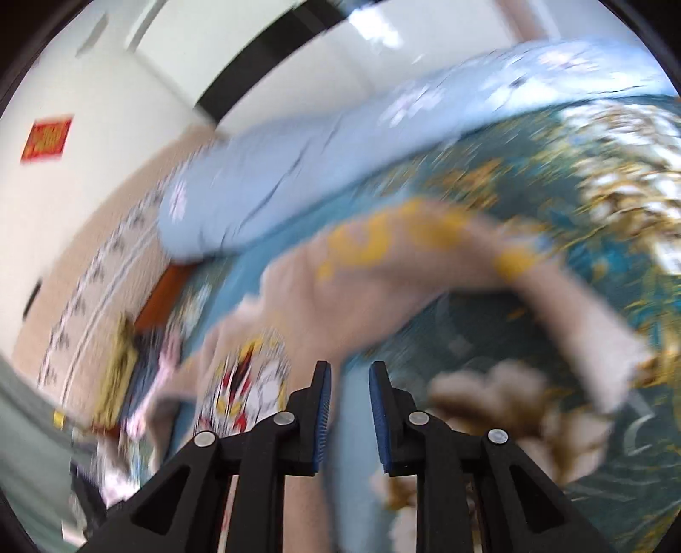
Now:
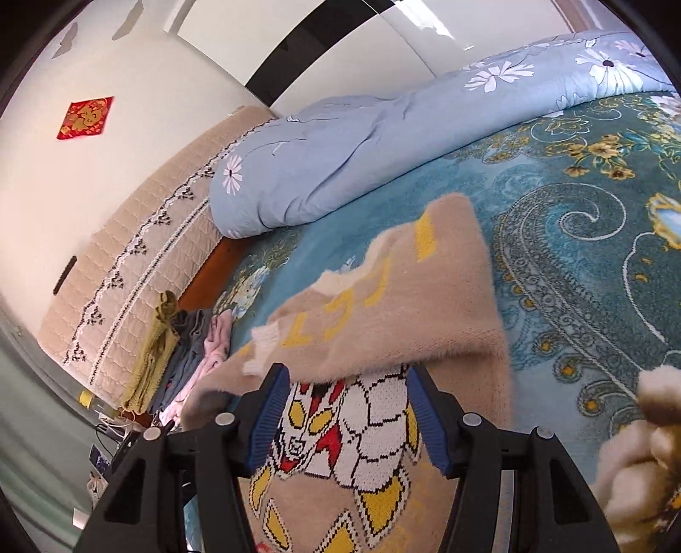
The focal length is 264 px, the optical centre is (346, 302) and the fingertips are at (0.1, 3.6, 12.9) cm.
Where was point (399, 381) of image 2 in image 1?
[279, 377]
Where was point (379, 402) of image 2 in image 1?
[267, 391]
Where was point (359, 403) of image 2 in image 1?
[256, 392]
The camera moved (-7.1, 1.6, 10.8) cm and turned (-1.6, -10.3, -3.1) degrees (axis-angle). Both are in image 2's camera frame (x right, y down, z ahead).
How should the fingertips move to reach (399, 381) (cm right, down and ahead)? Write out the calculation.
In image 1: (279, 377)
Lens distortion: too large to triangulate
Depth by eye ≈ 19.6 cm
Right of the camera ≈ 4.2 cm
Down from the camera ≈ 6.2 cm
From the fingertips = (right, down, depth) - fingertips = (4.2, 6.2, 19.6) - (0.1, 3.6, 12.9) = (4.1, 2.6, 6.7) cm
Would closing now pinch that exact spot? no
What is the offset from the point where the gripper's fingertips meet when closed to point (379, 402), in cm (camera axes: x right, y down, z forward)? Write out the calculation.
In image 1: (267, 391)
Lens distortion: too large to triangulate
Depth by eye ≈ 19.4 cm
Right of the camera ≈ 2.6 cm
Down from the camera ≈ 7.8 cm
From the fingertips = (right, down, depth) - fingertips = (2.6, 7.8, 19.4) - (0.1, 3.6, 12.9) = (2.5, 4.2, 6.5) cm
Would closing now pinch that exact spot? no
